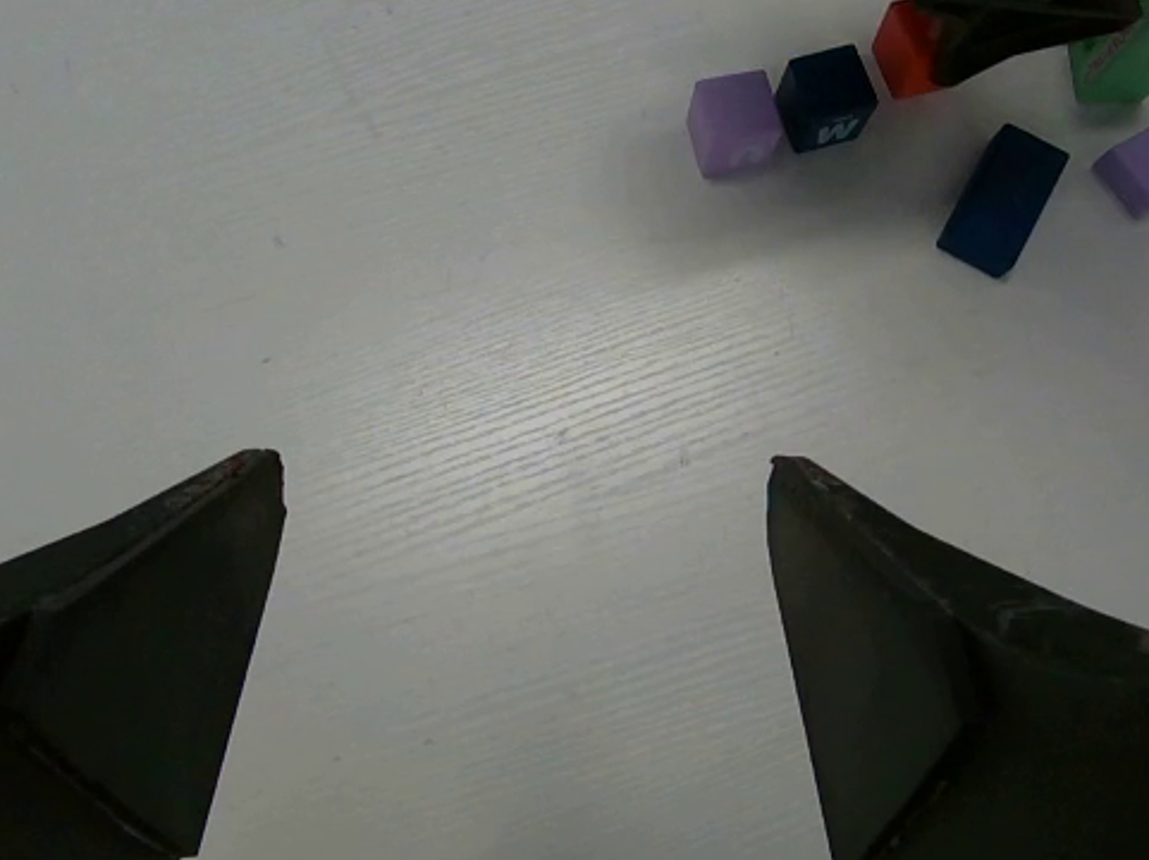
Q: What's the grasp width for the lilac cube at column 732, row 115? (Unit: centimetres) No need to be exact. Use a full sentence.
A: For the lilac cube at column 732, row 115, the width is 4 centimetres.
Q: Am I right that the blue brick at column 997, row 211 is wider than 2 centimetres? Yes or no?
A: yes
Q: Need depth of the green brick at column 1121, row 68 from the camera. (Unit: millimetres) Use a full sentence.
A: The green brick at column 1121, row 68 sits 383 millimetres from the camera.
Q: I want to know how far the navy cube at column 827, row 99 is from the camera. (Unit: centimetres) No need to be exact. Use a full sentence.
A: In camera coordinates, the navy cube at column 827, row 99 has a depth of 38 centimetres.
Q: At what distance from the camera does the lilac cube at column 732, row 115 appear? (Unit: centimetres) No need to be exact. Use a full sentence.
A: The camera sees the lilac cube at column 732, row 115 at a depth of 38 centimetres.
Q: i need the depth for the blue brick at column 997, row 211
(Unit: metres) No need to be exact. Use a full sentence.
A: The blue brick at column 997, row 211 lies at roughly 0.38 metres from the camera.
